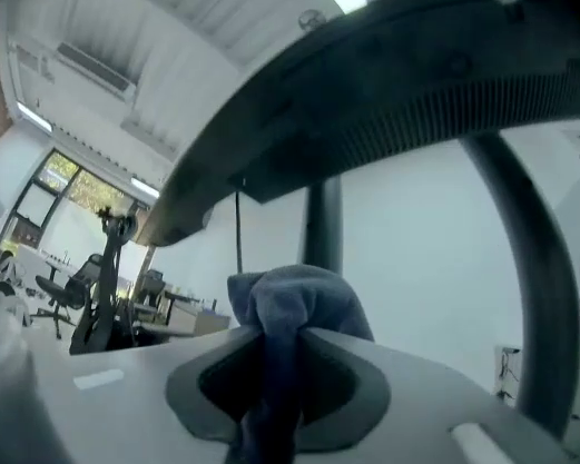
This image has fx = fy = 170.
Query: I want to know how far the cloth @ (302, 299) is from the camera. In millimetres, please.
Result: 95
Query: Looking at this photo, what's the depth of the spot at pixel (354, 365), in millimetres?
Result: 54
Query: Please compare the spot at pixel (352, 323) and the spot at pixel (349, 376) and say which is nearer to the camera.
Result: spot at pixel (349, 376)
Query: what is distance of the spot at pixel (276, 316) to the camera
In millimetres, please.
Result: 88
